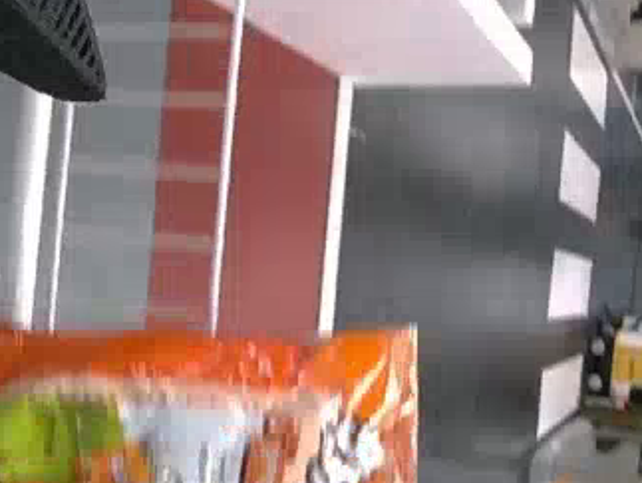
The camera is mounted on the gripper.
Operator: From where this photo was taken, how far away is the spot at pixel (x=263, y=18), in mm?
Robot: 2069 millimeters
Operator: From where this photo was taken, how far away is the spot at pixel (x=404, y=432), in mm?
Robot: 275 millimeters
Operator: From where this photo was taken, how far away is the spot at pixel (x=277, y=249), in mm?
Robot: 2485 millimeters
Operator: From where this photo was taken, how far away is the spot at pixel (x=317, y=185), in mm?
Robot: 2636 millimeters
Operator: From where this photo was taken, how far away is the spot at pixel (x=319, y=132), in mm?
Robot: 2611 millimeters
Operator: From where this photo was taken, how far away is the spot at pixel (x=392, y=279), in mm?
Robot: 3306 millimeters
